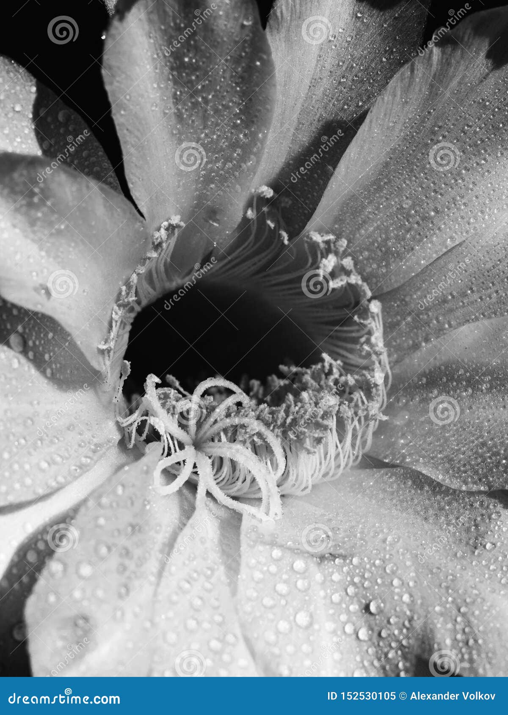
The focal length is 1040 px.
What's the range from the camera to the ring of anthers?
11.6 cm

depth from camera for point <191, 463>
10.5 cm

Please estimate how far point <294, 170> lies from the ring of anthers at <274, 410>.
2.7 cm

Q: distance between point <415, 133> and point <191, 463>?
4.1 cm

How far does the camera sit from point <377, 537>?
10.5 cm

